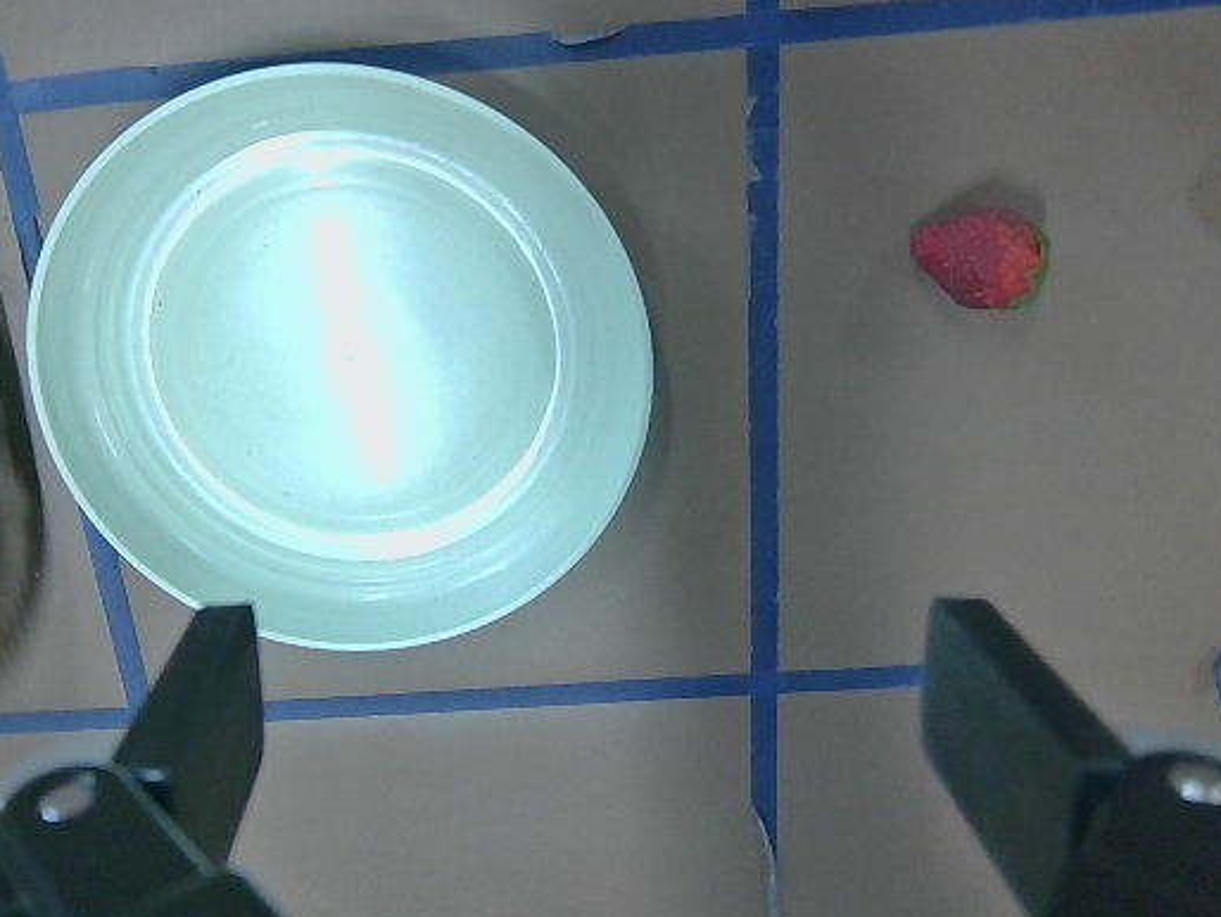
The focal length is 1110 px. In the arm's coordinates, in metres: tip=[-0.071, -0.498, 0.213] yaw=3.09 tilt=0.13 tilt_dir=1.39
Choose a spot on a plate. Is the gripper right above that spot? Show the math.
Plate: at (340, 331)
Going straight down, the gripper lands at: (569, 275)
Gap right in the image ~ -0.075 m
Gap up in the image ~ -0.020 m
Image right, in the arm's axes = (cos(yaw), sin(yaw)) = (cos(3.09), sin(3.09)) = (-0.999, 0.052)
Image up, in the arm's axes = (-sin(yaw), cos(yaw)) = (-0.052, -0.999)
Move = gap right * image right + gap up * image up = -0.075 * (-0.999, 0.052) + (-0.020) * (-0.052, -0.999) = (0.076, 0.016) m
Target = tip + move = (-0.071, -0.498) + (0.076, 0.016) = (0.005, -0.482) m
Length of the move = sqrt(0.076**2 + 0.016**2) = 0.078 m
Lined up (within 0.02 m)? 0.078 >= 0.02, so no
